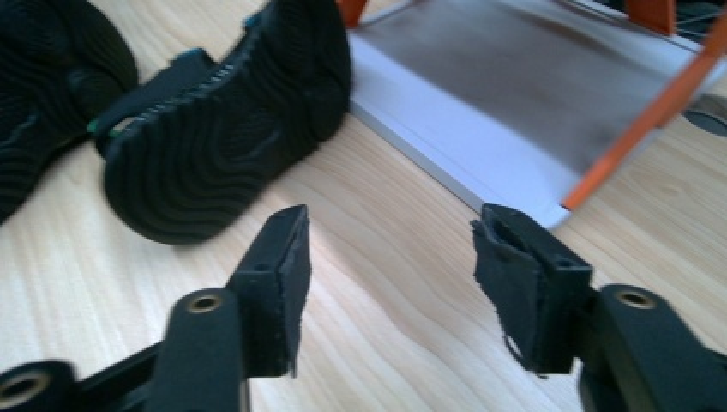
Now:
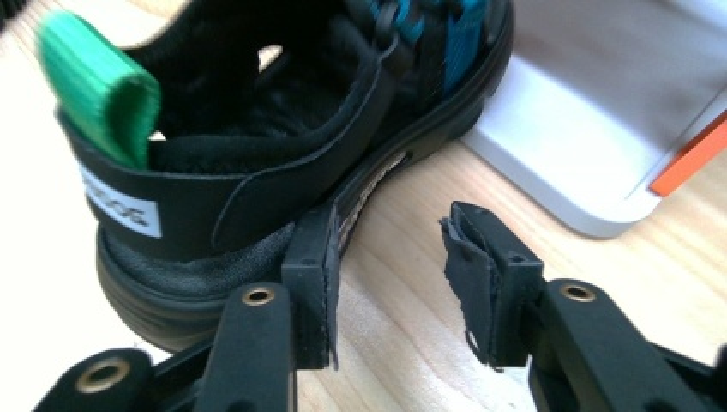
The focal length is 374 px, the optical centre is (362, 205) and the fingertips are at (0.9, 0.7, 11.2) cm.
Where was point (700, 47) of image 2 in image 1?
[628, 90]
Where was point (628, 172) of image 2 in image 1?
[546, 188]
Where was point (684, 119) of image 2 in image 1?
[601, 148]
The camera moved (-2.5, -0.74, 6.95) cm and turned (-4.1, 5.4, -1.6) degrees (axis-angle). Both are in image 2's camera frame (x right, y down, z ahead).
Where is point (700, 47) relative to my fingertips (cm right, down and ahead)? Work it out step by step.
In image 1: (628, 90)
Lens distortion: small
With the camera's turn undone = (628, 90) rotated by (4.1, -5.4, 1.6) degrees = (587, 75)
Shift in x = 587 - 700 = -113 px
Pixels from centre = 587 - 362 = 225 px
Depth = (focal length × move right - pixels from centre × move ahead) / shift = (374 × (-2.5) - 225 × 6.95) / (-113) = (-935 - 1563.75) / (-113) = -2498.75 / (-113) = 22.1 cm
Right of the camera = (x - centre x) × depth / focal length = (700 - 362) × 22.1 / 374 = 20.0 cm
Down from the camera = (y - centre y) × depth / focal length = (47 - 205) × 22.1 / 374 = -9.3 cm
Offset = (right, down, depth) - fingertips = (20.0, -9.3, 22.1) - (0.9, 0.7, 11.2) = (19.1, -10.0, 10.9) cm
Is that point where the fingertips would close? no
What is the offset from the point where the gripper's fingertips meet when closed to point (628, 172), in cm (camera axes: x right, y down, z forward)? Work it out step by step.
In image 1: (546, 188)
Lens distortion: small
With the camera's turn undone = (546, 188) rotated by (4.1, -5.4, 1.6) degrees = (506, 167)
Shift in x = 506 - 628 = -122 px
Pixels from centre = 506 - 362 = 144 px
Depth = (focal length × move right - pixels from centre × move ahead) / shift = (374 × (-2.5) - 144 × 6.95) / (-122) = (-935 - 1000.8) / (-122) = -1935.8 / (-122) = 15.9 cm
Right of the camera = (x - centre x) × depth / focal length = (628 - 362) × 15.9 / 374 = 11.3 cm
Down from the camera = (y - centre y) × depth / focal length = (172 - 205) × 15.9 / 374 = -1.4 cm
Offset = (right, down, depth) - fingertips = (11.3, -1.4, 15.9) - (0.9, 0.7, 11.2) = (10.4, -2.1, 4.7) cm
Is that point where the fingertips would close? no
